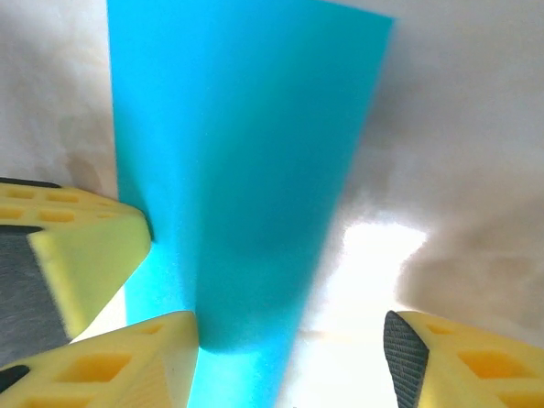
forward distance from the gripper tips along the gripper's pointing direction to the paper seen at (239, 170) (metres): 0.028
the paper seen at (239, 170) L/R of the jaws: left
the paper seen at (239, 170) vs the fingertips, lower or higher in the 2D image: higher
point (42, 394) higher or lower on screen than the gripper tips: lower
